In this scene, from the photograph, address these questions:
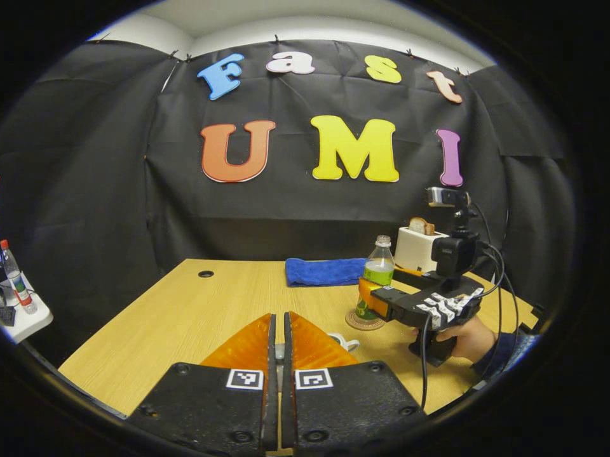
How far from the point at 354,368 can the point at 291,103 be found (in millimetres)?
934

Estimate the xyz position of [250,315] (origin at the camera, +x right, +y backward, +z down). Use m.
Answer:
(-0.117, -0.401, 0.220)

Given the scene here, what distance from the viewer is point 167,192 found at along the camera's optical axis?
0.700m

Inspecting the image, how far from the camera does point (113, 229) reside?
1.688 feet

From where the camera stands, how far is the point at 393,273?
1.153ft

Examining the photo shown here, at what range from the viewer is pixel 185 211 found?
71.8 cm

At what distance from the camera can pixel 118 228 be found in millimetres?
537

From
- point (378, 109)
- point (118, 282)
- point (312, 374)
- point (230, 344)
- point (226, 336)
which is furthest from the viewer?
point (378, 109)

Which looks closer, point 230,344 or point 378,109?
point 230,344

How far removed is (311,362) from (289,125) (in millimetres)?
843

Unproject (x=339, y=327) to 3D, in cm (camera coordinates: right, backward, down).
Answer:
(7.9, -37.3, 23.1)

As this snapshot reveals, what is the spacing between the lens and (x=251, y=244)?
752mm

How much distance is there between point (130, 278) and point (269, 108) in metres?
1.007

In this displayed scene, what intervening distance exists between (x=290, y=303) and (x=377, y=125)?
0.804m

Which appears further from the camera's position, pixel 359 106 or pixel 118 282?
pixel 359 106

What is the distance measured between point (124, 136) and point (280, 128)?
68.0cm

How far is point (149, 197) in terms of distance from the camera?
67.4 cm

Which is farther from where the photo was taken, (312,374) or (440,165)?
(440,165)

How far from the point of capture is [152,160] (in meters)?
0.650

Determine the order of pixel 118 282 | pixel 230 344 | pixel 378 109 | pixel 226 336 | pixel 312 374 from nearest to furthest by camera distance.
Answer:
pixel 312 374
pixel 230 344
pixel 226 336
pixel 118 282
pixel 378 109

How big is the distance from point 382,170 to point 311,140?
12.01 inches

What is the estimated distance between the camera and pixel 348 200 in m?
0.736

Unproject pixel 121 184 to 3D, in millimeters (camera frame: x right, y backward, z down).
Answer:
(-716, -537, -213)
